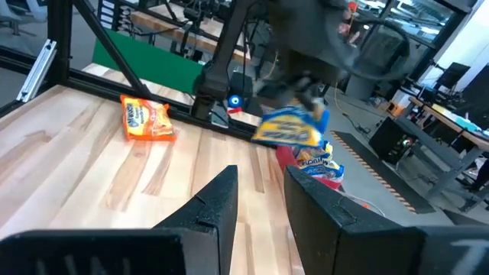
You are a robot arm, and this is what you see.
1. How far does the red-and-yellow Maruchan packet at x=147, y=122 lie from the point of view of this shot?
22.5 inches
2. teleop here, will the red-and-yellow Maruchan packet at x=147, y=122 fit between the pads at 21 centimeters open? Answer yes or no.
Yes
